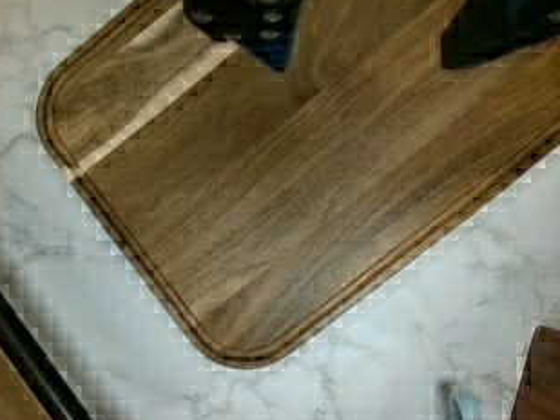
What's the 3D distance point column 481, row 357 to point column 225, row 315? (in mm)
205 mm

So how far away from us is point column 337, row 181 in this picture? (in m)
0.450 m

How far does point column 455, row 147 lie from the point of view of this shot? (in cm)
44.8 cm

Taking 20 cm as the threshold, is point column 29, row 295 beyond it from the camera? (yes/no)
yes

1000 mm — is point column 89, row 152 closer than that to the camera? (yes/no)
yes

